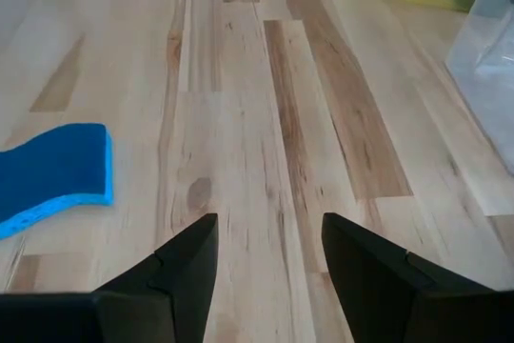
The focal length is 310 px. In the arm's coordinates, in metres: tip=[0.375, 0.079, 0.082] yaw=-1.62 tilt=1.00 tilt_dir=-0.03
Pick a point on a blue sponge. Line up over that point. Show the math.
Blue sponge: pixel (9, 187)
Where the gripper would land: (269, 295)
Error right in the image ≈ -0.169 m
Error up in the image ≈ 0.063 m
Image right, in the arm's axes = (cos(yaw), sin(yaw)) = (cos(-1.62), sin(-1.62)) = (-0.049, -0.999)
Image up, in the arm's axes = (-sin(yaw), cos(yaw)) = (0.999, -0.049)
Move = error right × image right + error up × image up = -0.169 × (-0.049, -0.999) + 0.063 × (0.999, -0.049) = (0.071, 0.166) m
Target = tip + move = (0.375, 0.079) + (0.071, 0.166) = (0.446, 0.245) m
Distance to move = √(0.071² + 0.166²) = 0.181 m
Lined up already (within 0.02 m)? 0.181 ≥ 0.02, so no
